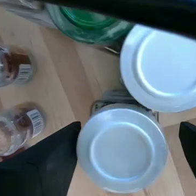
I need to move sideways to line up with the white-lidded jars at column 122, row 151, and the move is 0.6 cm to the left.
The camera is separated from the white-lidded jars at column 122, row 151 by 8.6 cm.
